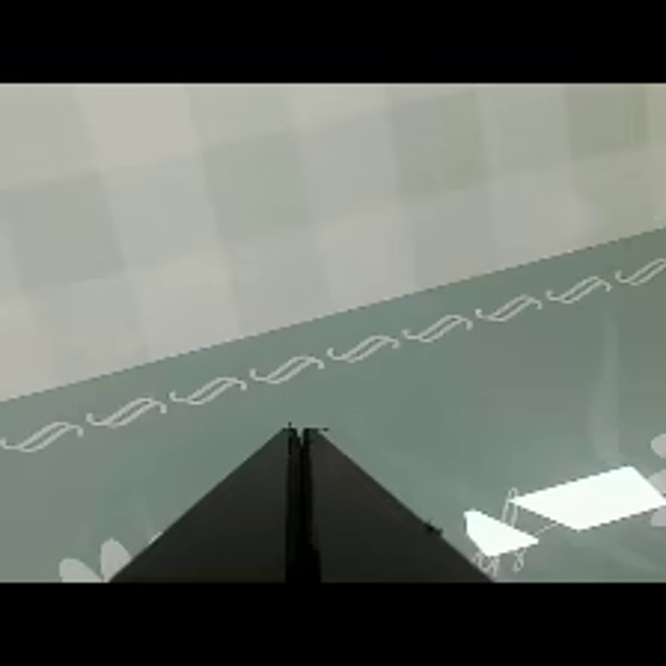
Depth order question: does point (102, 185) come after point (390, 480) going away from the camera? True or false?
False
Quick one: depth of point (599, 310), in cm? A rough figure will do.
34
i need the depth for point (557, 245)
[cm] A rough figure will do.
33
